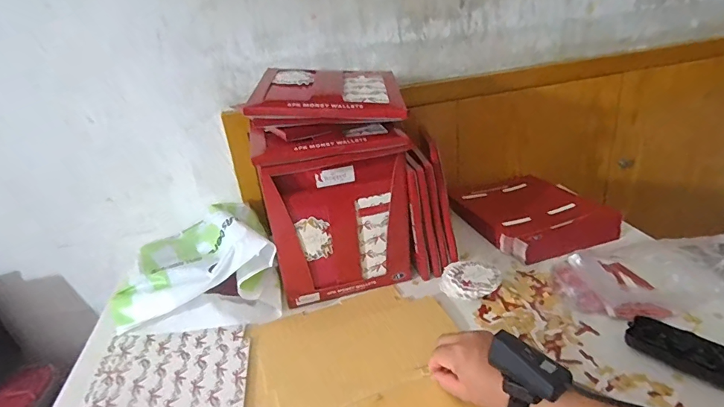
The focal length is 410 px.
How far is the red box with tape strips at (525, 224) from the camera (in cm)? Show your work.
Opposite edges: (450, 193), (620, 232)
Physical size ~ 33.4 cm
Size in the image = sqrt((620 - 450)**2 + (232 - 193)**2) = 174 px
Distance from the camera = focal length * physical size / size in the image = 410 * 33.4 / 174 = 78.7 cm
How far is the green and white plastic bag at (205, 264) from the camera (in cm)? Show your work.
Opposite edges: (109, 303), (282, 302)
Physical size ~ 28.5 cm
Size in the image = sqrt((282 - 109)**2 + (303 - 302)**2) = 173 px
Distance from the camera = focal length * physical size / size in the image = 410 * 28.5 / 173 = 67.5 cm
